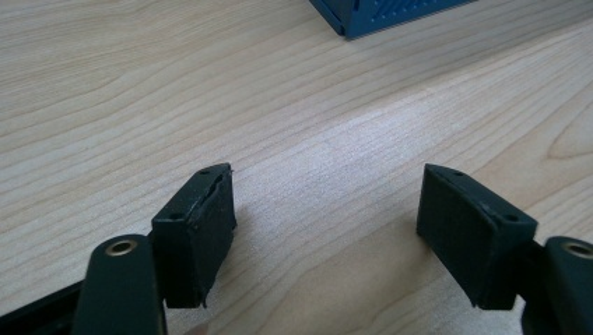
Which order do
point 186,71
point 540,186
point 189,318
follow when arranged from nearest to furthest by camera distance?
point 189,318
point 540,186
point 186,71

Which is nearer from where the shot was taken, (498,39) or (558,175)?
(558,175)

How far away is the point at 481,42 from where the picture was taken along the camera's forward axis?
153 millimetres

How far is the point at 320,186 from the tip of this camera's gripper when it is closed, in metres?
0.001

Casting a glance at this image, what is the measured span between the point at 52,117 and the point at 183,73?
0.059m

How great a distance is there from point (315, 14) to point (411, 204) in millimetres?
116

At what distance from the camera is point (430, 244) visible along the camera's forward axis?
98mm

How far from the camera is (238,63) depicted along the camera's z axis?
0.146 meters

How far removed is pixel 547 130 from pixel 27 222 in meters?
0.204

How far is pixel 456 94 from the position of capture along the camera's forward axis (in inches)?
5.34

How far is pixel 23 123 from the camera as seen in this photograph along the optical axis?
12.9cm

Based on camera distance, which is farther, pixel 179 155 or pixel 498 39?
pixel 498 39

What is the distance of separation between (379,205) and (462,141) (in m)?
0.047

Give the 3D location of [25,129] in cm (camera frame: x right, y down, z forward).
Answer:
(-11.4, -1.6, 12.7)

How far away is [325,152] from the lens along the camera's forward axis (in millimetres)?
121

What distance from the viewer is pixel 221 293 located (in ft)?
0.310

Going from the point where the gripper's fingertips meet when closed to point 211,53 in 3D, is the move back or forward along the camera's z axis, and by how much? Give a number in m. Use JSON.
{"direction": "forward", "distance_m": 0.036}

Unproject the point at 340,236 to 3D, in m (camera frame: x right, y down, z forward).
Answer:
(0.015, 0.024, 0.104)

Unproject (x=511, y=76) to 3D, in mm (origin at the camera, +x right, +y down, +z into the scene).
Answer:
(101, -43, 141)

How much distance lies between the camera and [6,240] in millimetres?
103

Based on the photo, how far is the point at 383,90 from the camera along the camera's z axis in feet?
0.450

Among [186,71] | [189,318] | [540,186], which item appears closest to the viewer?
[189,318]

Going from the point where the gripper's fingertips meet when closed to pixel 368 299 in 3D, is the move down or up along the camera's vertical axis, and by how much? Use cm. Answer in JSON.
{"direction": "down", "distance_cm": 3.3}

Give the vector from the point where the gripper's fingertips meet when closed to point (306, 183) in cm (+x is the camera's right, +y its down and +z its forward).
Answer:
(-0.6, -0.2, 0.0)

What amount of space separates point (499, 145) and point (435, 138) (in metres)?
0.026

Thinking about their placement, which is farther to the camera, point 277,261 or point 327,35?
point 327,35

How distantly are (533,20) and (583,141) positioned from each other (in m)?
0.080
